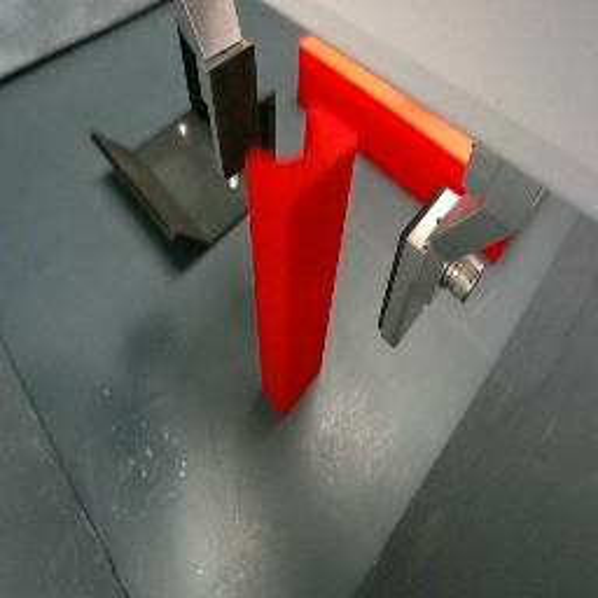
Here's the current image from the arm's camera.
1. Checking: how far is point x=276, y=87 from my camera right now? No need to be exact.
about 0.40 meters
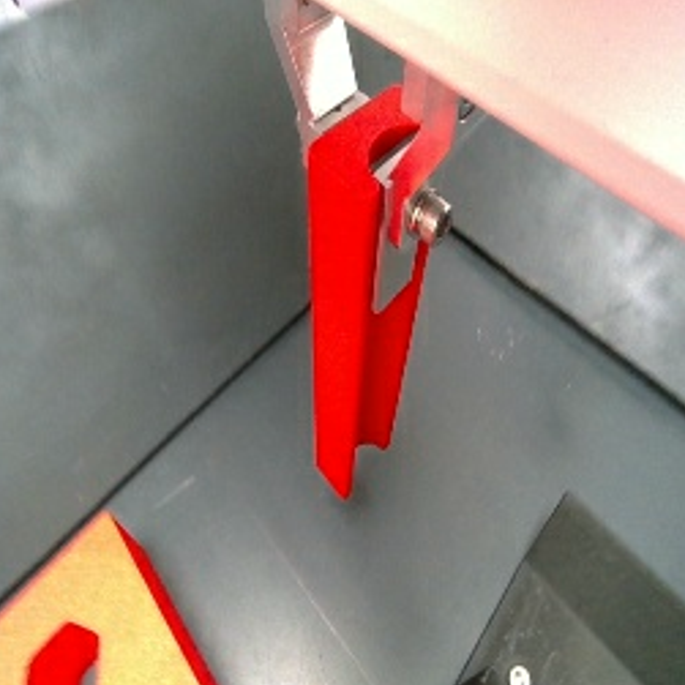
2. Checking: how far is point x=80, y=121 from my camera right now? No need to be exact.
about 0.26 meters
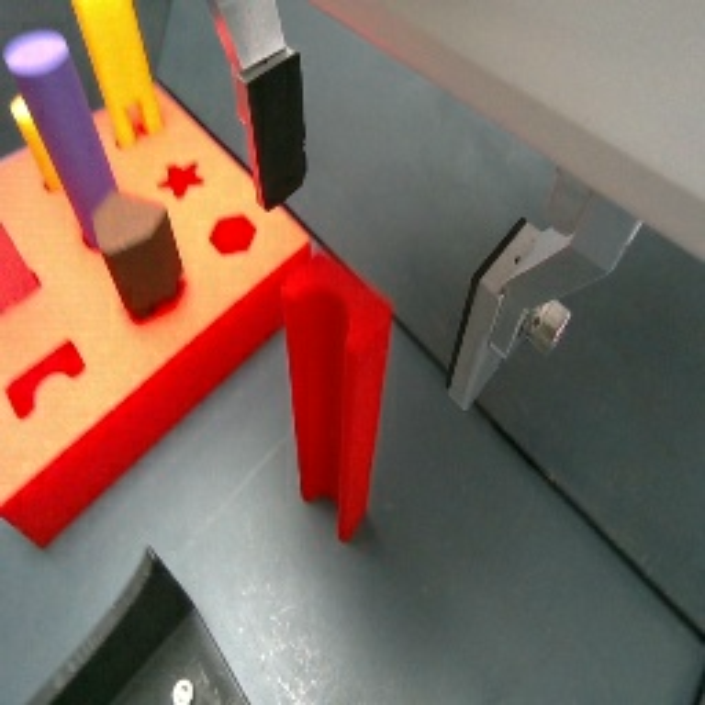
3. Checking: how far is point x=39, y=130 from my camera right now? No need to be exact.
about 0.26 meters
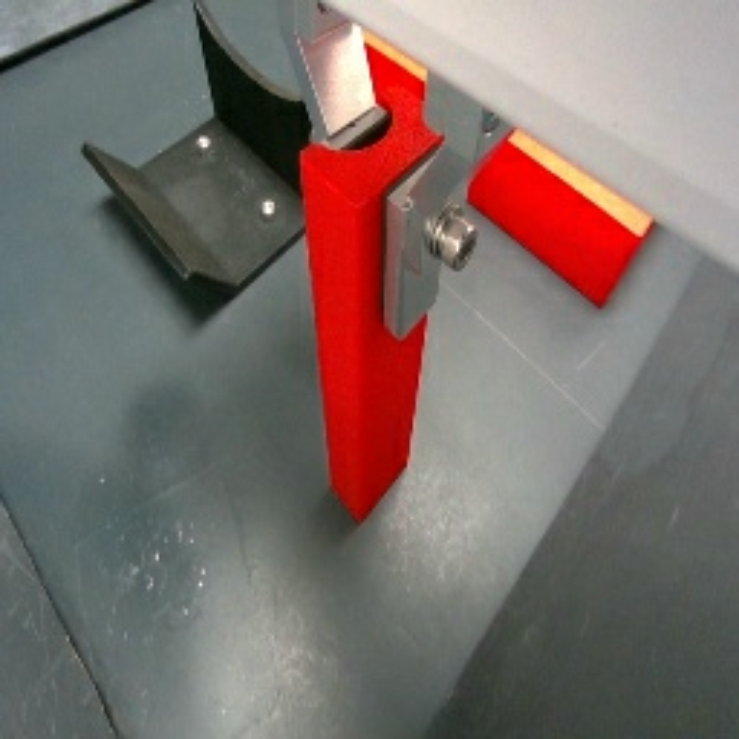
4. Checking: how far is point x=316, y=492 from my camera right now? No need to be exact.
about 0.24 meters
